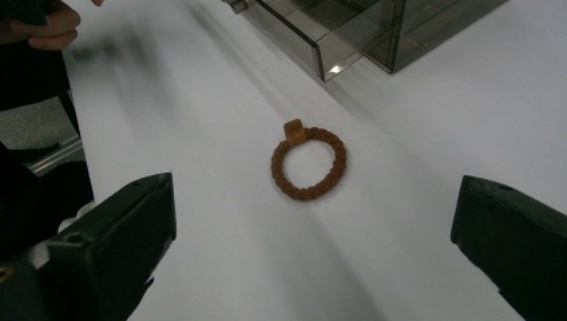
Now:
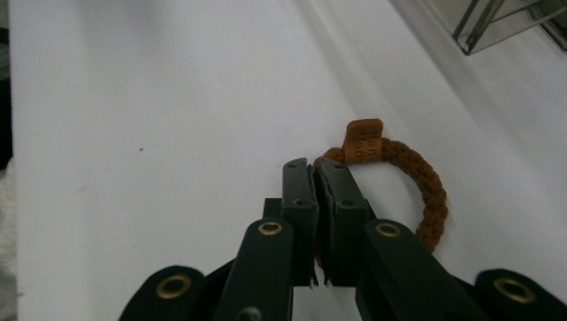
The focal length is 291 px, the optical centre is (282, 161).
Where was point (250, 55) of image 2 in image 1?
[228, 108]
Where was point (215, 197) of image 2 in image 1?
[221, 182]
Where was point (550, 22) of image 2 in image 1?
[377, 61]
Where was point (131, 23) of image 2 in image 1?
[156, 106]
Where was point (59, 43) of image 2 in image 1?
[113, 126]
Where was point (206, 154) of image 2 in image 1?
[212, 163]
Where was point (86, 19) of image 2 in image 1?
[128, 109]
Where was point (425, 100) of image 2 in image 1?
[325, 110]
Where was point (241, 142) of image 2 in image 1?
[231, 152]
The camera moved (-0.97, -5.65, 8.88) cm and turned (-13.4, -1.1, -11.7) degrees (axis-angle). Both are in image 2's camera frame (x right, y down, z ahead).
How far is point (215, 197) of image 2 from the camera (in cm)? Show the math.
Match in image 1: (221, 182)
Lens distortion: small
With the camera's turn undone = (221, 182) rotated by (13.4, 1.1, 11.7) degrees = (230, 102)
Parallax in y = 102 − 197 = -95 px
Pixels from centre = 102 − 161 = -59 px
Depth = (focal length × move down − pixels from centre × move ahead) / parallax = (291 × (-5.65) − (-59) × 8.88) / (-95) = (-1644.15 − (-523.92)) / (-95) = -1120.23 / (-95) = 11.8 cm
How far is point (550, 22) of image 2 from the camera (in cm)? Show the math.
Match in image 1: (377, 61)
Lens distortion: small
With the camera's turn undone = (377, 61) rotated by (13.4, 1.1, 11.7) degrees = (422, 2)
Parallax in x = 422 − 550 = -128 px
Pixels from centre = 422 − 282 = 140 px
Depth = (focal length × move right − pixels from centre × move ahead) / parallax = (291 × (-0.97) − 140 × 8.88) / (-128) = (-282.27 − 1243.2) / (-128) = -1525.47 / (-128) = 11.9 cm
